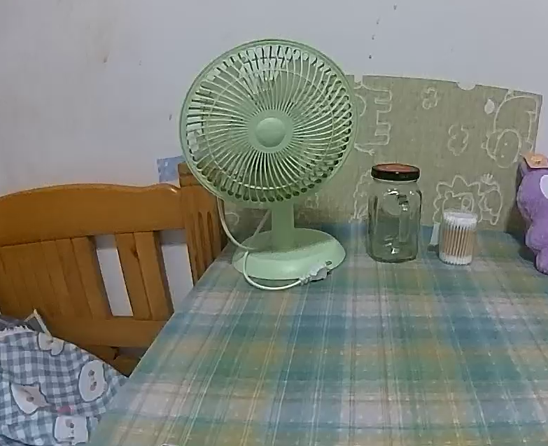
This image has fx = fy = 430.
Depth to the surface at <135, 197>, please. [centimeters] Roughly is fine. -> Maybe 80 centimeters.
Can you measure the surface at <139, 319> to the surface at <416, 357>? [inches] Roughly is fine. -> Around 26 inches, point to point.
